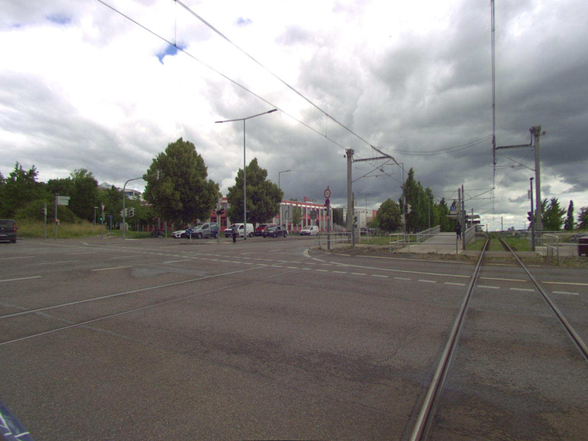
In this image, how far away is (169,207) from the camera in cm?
4565

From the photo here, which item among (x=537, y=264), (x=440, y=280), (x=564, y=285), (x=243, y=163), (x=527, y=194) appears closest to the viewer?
(x=564, y=285)

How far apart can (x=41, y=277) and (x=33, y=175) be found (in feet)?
170

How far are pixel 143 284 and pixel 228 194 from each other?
52.1 m

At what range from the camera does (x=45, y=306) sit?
836 centimetres

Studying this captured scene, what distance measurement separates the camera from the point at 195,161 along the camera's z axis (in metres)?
47.7

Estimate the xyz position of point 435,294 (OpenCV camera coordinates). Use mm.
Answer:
(3651, 1860, 9611)

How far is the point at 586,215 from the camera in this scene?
4866 centimetres

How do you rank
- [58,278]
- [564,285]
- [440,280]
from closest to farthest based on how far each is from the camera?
1. [564,285]
2. [440,280]
3. [58,278]

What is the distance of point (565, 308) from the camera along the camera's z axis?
7559 millimetres

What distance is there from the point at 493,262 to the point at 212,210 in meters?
38.4

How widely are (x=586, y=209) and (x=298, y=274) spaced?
170 feet

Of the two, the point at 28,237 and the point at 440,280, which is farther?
the point at 28,237

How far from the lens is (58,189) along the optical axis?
75.2m

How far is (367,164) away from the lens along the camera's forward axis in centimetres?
3149

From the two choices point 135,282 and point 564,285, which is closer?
point 564,285

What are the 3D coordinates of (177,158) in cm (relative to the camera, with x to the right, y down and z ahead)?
(-1502, -769, 4662)

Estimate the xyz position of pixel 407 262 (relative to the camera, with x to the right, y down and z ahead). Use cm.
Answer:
(560, 205, 1840)

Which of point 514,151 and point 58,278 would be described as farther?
point 514,151

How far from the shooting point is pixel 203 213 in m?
46.4

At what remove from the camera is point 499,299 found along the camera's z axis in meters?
8.74

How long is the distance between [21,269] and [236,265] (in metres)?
10.1

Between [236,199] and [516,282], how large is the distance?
50773 millimetres
